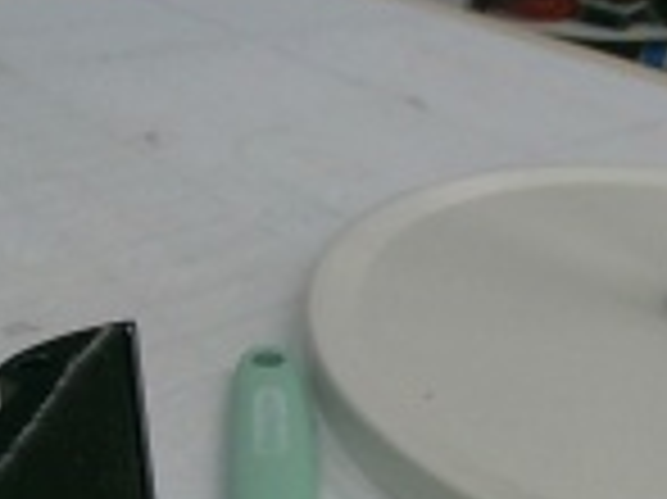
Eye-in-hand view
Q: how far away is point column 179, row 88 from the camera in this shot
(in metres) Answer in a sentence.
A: From the lens, point column 179, row 88 is about 0.443 m away.
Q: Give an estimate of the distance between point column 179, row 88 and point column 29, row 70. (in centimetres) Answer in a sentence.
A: Point column 179, row 88 and point column 29, row 70 are 6.9 cm apart.
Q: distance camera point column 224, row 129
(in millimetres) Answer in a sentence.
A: Seen from the camera, point column 224, row 129 lies at a depth of 396 mm.
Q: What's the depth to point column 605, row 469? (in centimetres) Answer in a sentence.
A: From the viewpoint of this photo, point column 605, row 469 is 19.1 cm away.
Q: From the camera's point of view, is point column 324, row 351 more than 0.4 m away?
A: No
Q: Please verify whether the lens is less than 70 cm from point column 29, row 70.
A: Yes
